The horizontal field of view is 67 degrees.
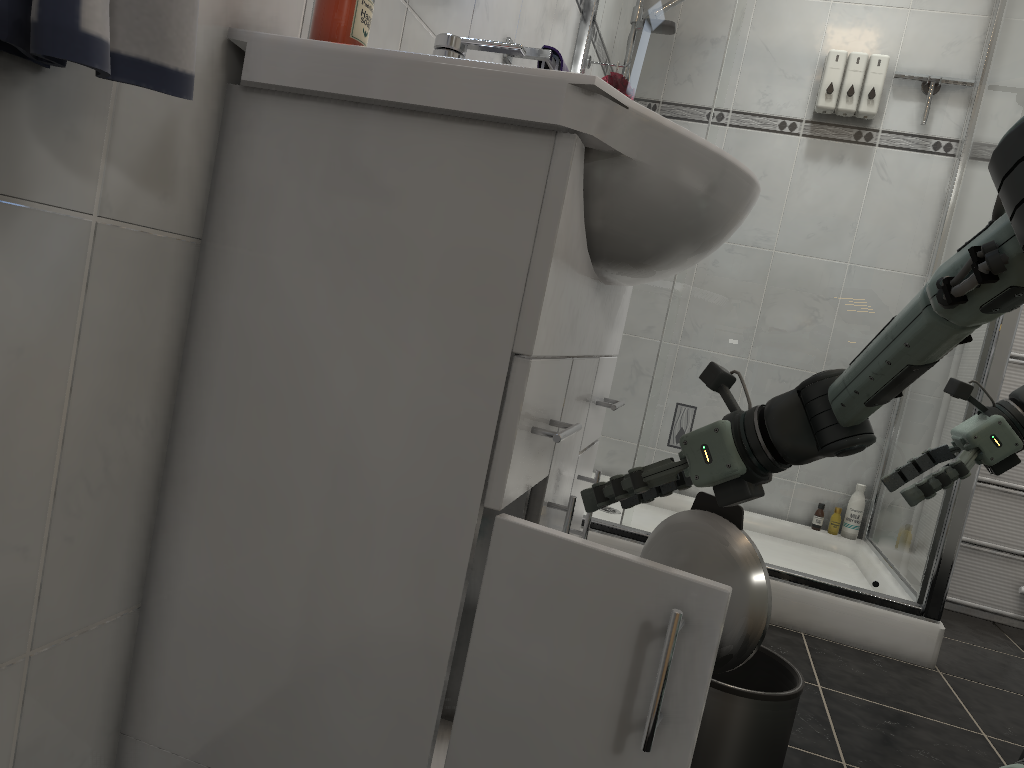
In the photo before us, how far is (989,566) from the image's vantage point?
2273 mm

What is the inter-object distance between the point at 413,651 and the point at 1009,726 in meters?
1.491

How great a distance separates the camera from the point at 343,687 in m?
0.769

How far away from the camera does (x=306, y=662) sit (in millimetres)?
779

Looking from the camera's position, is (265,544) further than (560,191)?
Yes

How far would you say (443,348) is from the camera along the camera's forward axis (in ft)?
2.395

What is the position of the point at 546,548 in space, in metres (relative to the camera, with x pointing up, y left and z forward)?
(-0.149, -0.031, 0.705)

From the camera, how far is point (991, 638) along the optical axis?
221.0 cm

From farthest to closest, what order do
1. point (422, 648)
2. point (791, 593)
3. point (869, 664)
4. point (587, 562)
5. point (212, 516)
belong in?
point (791, 593) → point (869, 664) → point (212, 516) → point (422, 648) → point (587, 562)

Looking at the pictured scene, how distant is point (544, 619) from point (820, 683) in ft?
3.911

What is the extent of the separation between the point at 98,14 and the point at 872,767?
1.497 m

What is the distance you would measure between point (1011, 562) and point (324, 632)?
223.0cm

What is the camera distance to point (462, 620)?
0.964 metres

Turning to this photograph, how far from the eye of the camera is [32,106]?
57.7 centimetres

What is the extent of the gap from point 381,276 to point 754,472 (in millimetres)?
393

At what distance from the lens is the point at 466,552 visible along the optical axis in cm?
73.2

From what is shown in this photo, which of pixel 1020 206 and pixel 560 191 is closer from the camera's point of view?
pixel 1020 206

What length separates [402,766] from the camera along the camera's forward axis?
75.7 centimetres

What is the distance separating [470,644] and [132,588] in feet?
1.193

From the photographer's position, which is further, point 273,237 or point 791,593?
point 791,593

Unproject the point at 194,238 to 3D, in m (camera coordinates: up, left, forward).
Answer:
(0.147, 0.320, 0.782)

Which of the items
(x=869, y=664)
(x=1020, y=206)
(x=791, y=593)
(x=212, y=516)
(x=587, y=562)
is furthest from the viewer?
(x=791, y=593)

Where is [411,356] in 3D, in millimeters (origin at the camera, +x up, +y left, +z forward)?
(26, 96, 738)
